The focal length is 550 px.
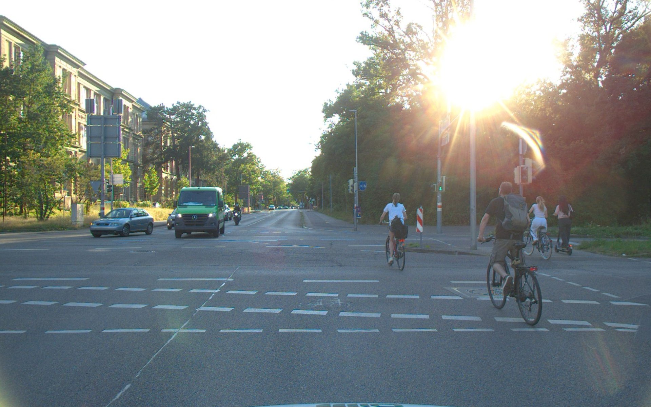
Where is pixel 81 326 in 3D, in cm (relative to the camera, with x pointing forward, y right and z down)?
(692, -315, 153)

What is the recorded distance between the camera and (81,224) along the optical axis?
36.2 metres

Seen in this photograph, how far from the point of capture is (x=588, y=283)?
1091 centimetres

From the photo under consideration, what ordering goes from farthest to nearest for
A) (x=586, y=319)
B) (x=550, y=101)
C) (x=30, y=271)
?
(x=550, y=101)
(x=30, y=271)
(x=586, y=319)

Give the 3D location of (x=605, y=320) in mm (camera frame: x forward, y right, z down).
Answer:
(7446, 3731, 1557)

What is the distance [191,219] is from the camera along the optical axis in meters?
24.8

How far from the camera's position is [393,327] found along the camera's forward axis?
703 cm

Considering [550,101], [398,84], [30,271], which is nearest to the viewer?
[30,271]

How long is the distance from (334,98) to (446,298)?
45750mm

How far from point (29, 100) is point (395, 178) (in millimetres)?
27536

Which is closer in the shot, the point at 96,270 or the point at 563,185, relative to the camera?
the point at 96,270

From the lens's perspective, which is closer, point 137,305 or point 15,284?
point 137,305

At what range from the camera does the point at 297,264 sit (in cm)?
1415

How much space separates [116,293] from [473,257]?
1006 cm

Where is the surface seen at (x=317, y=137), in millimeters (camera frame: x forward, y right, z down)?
(47403, -1195, -5205)

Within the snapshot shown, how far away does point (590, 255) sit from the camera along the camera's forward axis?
16799 millimetres

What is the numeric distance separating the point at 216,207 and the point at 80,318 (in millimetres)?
18307

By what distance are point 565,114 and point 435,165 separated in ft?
44.6

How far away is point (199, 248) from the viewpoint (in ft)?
62.2

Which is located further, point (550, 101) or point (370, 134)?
point (550, 101)

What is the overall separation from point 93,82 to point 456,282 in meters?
65.3

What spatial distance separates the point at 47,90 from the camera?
3873 centimetres

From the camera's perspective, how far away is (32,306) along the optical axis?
842 centimetres
